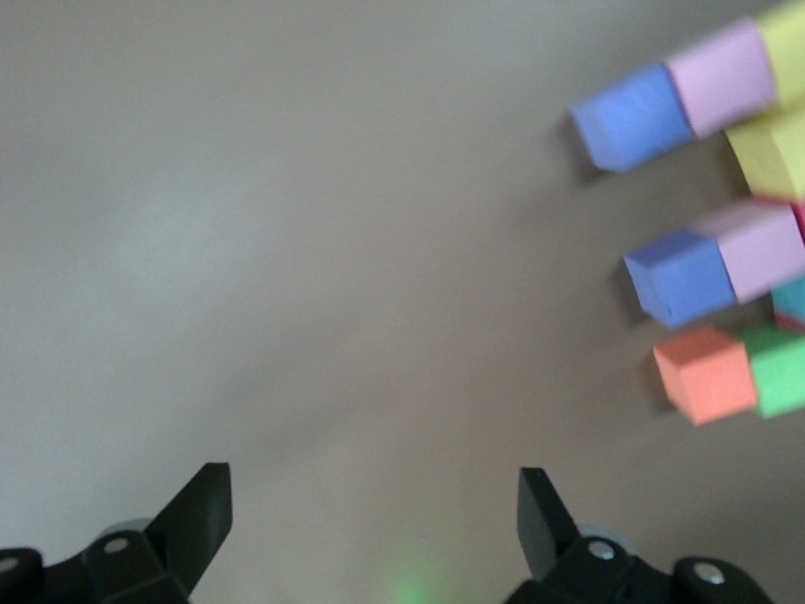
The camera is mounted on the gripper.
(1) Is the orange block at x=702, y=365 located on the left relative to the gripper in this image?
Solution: No.
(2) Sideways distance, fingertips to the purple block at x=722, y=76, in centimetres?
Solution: Right by 25.1 cm.
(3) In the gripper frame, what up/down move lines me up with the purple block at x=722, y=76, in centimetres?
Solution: Up by 22.0 cm.
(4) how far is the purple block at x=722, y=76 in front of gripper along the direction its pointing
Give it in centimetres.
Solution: 22.5 cm.
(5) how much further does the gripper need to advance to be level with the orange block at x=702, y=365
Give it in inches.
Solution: 11.1 in.
